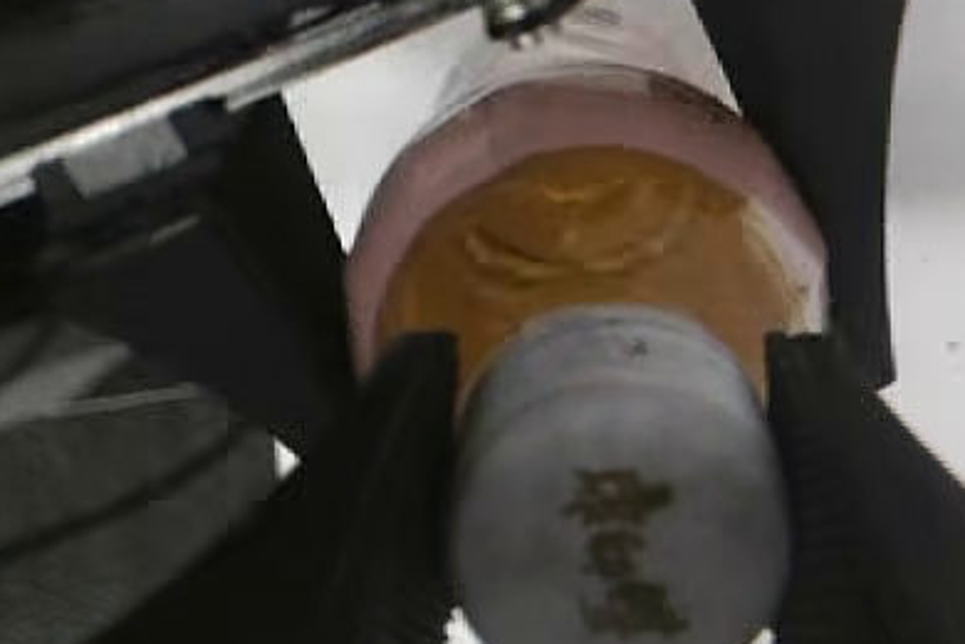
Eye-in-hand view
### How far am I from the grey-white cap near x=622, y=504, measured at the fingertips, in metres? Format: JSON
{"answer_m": 0.022}

